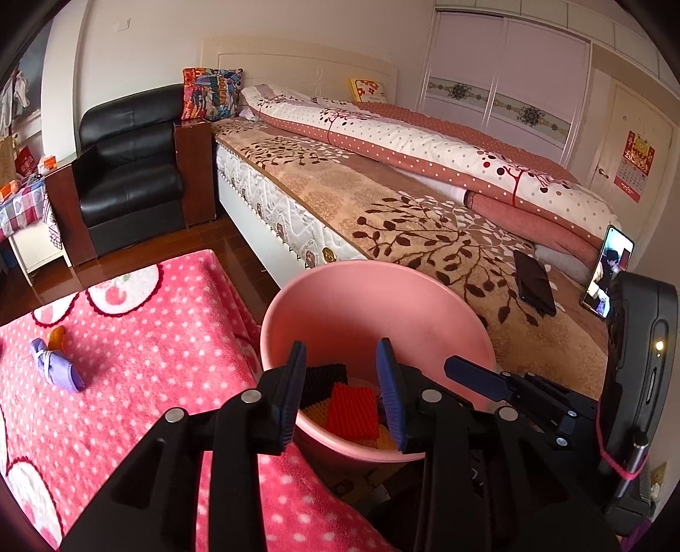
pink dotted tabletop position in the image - (149,340)
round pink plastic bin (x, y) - (340,297)
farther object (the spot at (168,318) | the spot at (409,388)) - The spot at (168,318)
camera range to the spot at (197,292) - 26.4 centimeters
